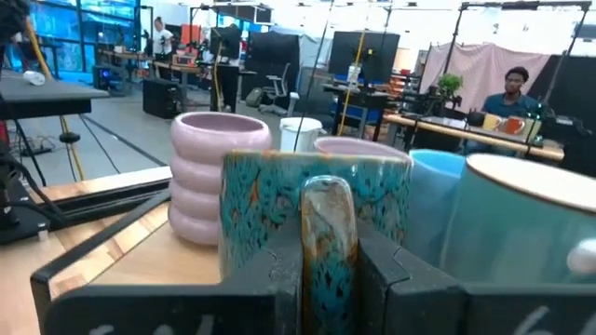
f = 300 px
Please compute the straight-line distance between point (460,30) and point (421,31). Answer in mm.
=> Around 493 millimeters, point to point.
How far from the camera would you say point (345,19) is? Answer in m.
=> Looks like 4.511 meters.
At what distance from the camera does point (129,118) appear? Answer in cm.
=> Approximately 463.8 centimeters.
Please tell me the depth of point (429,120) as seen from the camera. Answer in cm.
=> Somewhere near 251.0 centimeters.
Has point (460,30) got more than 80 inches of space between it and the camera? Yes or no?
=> Yes
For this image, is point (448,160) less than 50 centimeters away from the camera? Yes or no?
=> Yes
